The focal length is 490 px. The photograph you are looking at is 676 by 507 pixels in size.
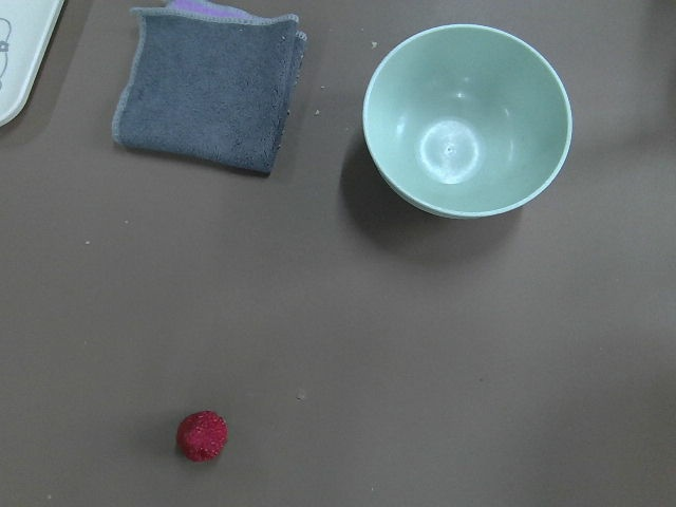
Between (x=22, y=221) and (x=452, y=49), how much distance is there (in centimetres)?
33.9

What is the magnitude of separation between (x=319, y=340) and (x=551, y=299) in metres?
0.17

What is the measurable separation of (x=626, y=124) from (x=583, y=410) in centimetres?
21.7

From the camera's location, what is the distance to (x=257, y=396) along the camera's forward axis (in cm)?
33.9

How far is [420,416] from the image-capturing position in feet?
1.10

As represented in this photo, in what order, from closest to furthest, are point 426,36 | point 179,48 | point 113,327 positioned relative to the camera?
point 426,36, point 113,327, point 179,48

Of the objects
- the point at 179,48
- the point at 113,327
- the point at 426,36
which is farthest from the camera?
the point at 179,48

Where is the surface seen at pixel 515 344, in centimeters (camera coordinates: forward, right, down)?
(34.3, 12.5, 6.6)

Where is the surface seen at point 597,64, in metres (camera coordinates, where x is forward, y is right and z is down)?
(0.381, 0.203, -0.147)

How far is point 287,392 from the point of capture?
339 millimetres

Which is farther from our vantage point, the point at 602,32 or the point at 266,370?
the point at 602,32

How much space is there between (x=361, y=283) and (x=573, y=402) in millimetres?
167

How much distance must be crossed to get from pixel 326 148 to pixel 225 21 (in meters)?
0.13

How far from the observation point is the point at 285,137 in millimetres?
374

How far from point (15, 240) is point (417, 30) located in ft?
1.15

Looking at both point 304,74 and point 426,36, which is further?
point 304,74

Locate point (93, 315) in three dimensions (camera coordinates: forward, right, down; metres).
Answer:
(0.351, -0.176, 0.046)

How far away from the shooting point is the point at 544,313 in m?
0.35

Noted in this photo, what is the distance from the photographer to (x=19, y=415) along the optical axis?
33.9 centimetres

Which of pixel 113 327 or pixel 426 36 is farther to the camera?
pixel 113 327

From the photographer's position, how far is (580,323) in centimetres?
34.5

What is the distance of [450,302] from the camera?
0.35 metres

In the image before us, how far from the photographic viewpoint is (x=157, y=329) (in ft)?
1.14
